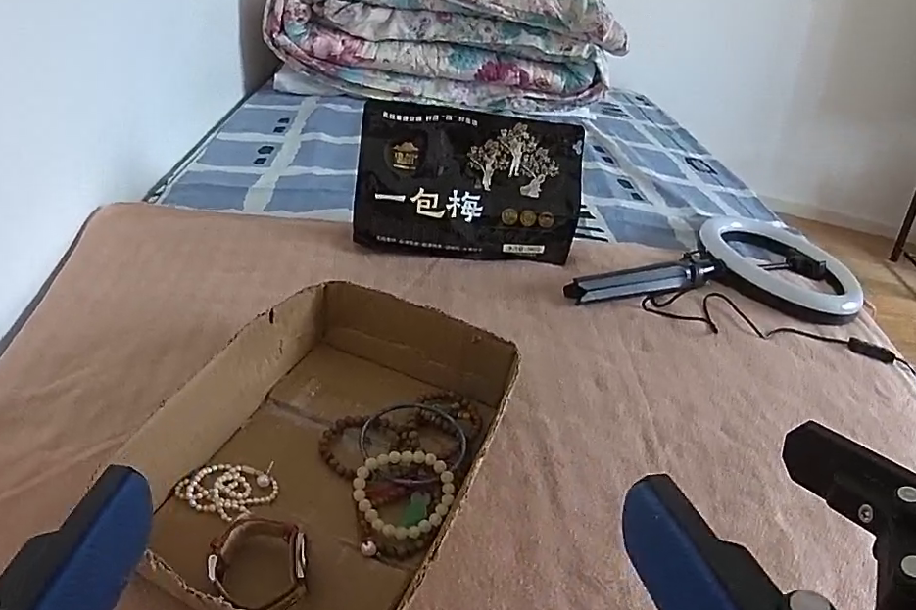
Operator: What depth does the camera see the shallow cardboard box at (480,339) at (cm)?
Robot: 42.5 cm
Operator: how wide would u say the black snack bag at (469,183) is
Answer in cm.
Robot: 15.4 cm
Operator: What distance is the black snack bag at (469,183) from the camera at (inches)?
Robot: 23.8 in
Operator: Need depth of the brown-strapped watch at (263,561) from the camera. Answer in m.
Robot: 0.316 m
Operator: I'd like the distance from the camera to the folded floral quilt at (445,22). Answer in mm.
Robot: 1110 mm
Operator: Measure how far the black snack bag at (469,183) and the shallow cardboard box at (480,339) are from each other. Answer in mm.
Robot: 234 mm
